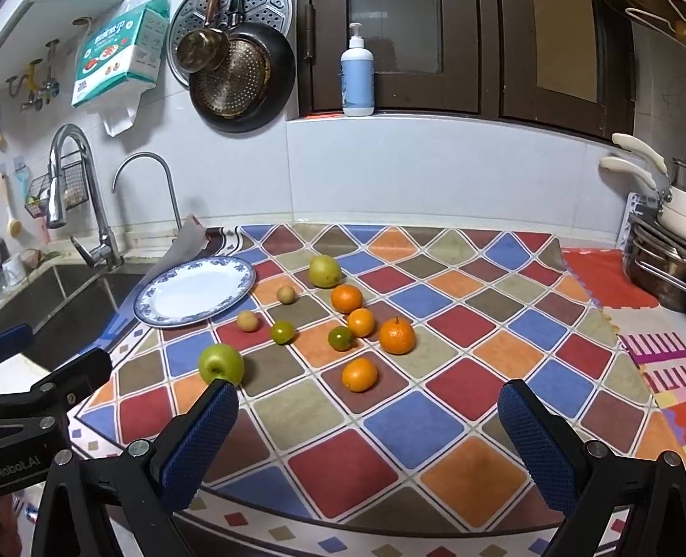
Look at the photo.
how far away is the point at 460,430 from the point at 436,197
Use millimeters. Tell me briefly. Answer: 439 mm
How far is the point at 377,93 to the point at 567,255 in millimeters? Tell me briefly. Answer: Looks like 505 mm.
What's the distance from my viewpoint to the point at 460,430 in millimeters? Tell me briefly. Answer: Approximately 250 mm.
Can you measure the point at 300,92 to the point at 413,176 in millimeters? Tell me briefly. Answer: I'd say 294 mm.
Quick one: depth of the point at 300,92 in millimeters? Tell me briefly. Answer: It's about 568 mm away.
